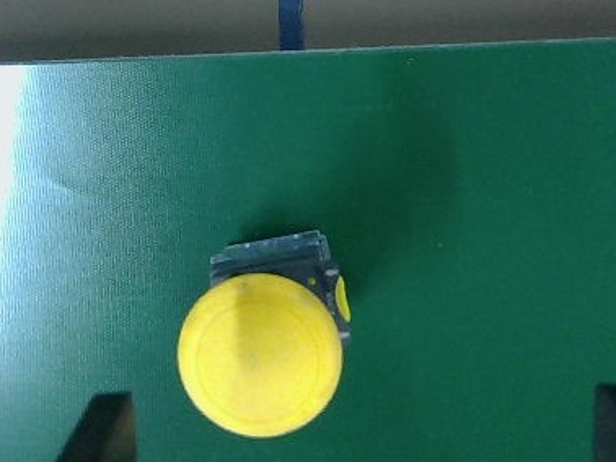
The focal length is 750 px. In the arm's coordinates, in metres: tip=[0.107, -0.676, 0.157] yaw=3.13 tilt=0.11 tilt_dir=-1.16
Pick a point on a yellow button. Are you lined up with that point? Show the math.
Yellow button: pixel (258, 350)
Where the gripper would land: (354, 315)
Gap right in the image ≈ -0.026 m
Gap up in the image ≈ 0.003 m
Image right, in the arm's axes = (cos(yaw), sin(yaw)) = (cos(3.13), sin(3.13)) = (-1.000, 0.012)
Image up, in the arm's axes = (-sin(yaw), cos(yaw)) = (-0.012, -1.000)
Move = gap right · image right + gap up · image up = -0.026 · (-1.000, 0.012) + 0.003 · (-0.012, -1.000) = (0.026, -0.003) m
New position = tip + move = (0.107, -0.676) + (0.026, -0.003) = (0.133, -0.679) m
Distance to move = √(0.026² + (-0.003)²) = 0.026 m
Lined up (within 0.02 m)? 0.026 ≥ 0.02, so no
